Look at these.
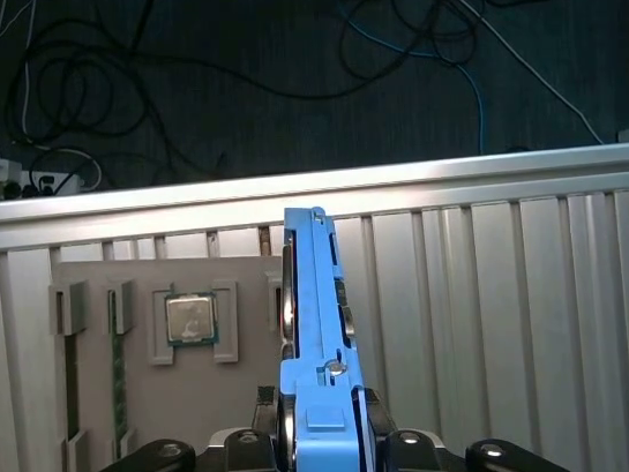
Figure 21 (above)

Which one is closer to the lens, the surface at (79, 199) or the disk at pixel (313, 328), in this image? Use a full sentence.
Of the surface at (79, 199) and the disk at pixel (313, 328), the camera is closer to the disk at pixel (313, 328).
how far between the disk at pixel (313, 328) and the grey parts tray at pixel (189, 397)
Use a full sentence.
The disk at pixel (313, 328) and the grey parts tray at pixel (189, 397) sit about 8.8 inches from each other.
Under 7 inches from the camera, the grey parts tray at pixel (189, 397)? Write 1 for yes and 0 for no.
0
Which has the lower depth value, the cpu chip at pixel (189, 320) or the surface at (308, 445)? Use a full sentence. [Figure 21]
Between the surface at (308, 445) and the cpu chip at pixel (189, 320), the nearer to the camera turns out to be the surface at (308, 445).
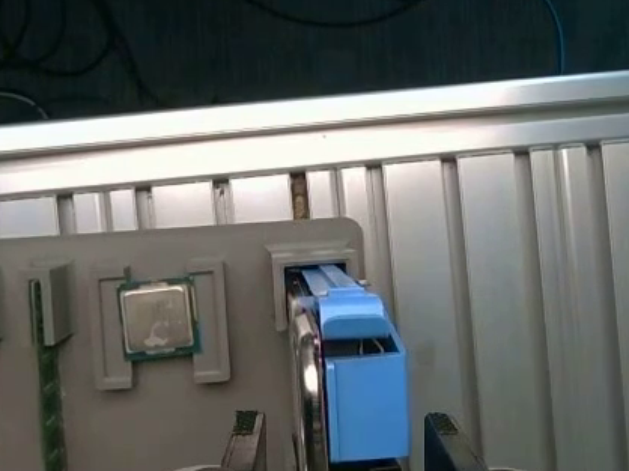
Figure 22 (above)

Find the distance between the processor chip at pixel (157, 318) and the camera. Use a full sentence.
The distance between the lens and the processor chip at pixel (157, 318) is 11.3 inches.
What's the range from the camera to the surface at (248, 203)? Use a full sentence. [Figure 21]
Looking through the camera, the surface at (248, 203) is about 13.7 inches away.
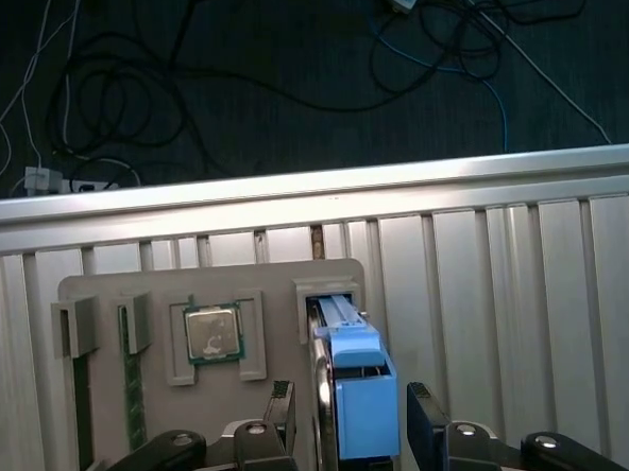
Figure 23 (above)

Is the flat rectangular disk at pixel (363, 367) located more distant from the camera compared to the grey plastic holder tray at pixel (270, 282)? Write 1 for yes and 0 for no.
0
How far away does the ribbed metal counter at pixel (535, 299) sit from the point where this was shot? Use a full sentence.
Relative to the camera, the ribbed metal counter at pixel (535, 299) sits at a depth of 12.0 inches.
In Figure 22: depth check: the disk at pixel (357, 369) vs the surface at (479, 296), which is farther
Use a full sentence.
Ranking the disk at pixel (357, 369) and the surface at (479, 296) by depth, the farther comes out as the surface at (479, 296).
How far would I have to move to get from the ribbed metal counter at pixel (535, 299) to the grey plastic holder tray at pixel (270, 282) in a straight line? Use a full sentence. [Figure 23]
The vector from the ribbed metal counter at pixel (535, 299) to the grey plastic holder tray at pixel (270, 282) has a length of 7.6 inches.
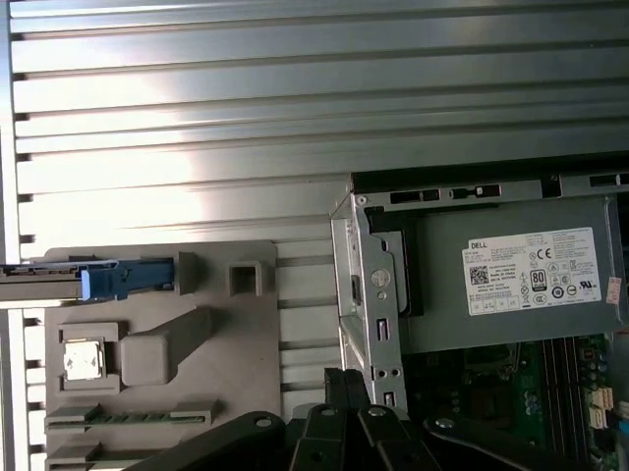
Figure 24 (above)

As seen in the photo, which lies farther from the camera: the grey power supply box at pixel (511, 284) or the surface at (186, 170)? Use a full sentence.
Between the surface at (186, 170) and the grey power supply box at pixel (511, 284), the one that lies farther from the camera is the surface at (186, 170).
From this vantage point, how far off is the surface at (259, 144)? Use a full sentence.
The camera's distance to the surface at (259, 144) comes out to 14.9 inches.
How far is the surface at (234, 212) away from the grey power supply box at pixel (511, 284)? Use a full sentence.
As the crow flies, the surface at (234, 212) to the grey power supply box at pixel (511, 284) is 9.9 inches.
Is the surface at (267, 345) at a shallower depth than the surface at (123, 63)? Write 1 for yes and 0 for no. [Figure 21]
1
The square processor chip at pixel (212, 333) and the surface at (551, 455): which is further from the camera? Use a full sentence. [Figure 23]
Out of the square processor chip at pixel (212, 333) and the surface at (551, 455), the one further from the camera is the square processor chip at pixel (212, 333).
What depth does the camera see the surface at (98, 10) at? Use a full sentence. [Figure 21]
The camera sees the surface at (98, 10) at a depth of 44.5 inches.
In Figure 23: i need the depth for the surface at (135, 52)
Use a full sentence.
The camera's distance to the surface at (135, 52) comes out to 43.9 inches.
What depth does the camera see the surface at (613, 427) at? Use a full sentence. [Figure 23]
The z-distance from the camera to the surface at (613, 427) is 12.0 inches.
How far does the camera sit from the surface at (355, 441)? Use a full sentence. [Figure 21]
The surface at (355, 441) sits 4.4 inches from the camera.
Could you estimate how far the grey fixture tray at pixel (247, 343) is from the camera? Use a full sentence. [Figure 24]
The grey fixture tray at pixel (247, 343) is at a depth of 14.4 inches.
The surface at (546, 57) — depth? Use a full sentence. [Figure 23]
The estimated depth of the surface at (546, 57) from the camera is 45.4 inches.
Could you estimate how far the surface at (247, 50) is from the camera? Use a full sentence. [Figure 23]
The distance between the lens and the surface at (247, 50) is 44.1 inches.
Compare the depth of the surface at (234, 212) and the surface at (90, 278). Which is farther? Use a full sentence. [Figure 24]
Given the surface at (234, 212) and the surface at (90, 278), the farther one from the lens is the surface at (234, 212).
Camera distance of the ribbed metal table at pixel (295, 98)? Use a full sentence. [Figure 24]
Along the camera's viewing axis, the ribbed metal table at pixel (295, 98) is 15.0 inches out.
